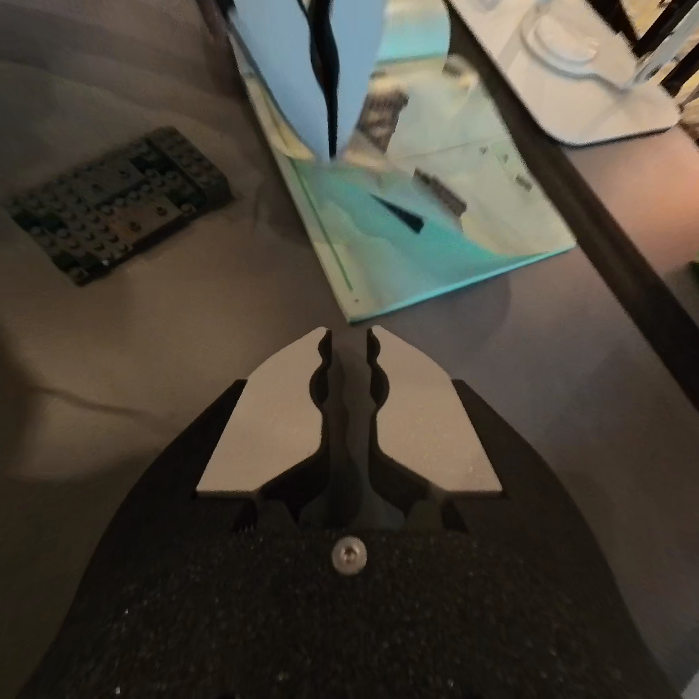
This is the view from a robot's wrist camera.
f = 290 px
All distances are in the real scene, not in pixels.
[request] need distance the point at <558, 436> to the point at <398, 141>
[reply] 21.9 centimeters.
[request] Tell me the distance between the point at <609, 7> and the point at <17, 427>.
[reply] 259.1 centimeters.
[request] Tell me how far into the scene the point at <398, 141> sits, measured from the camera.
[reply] 21.1 centimeters.
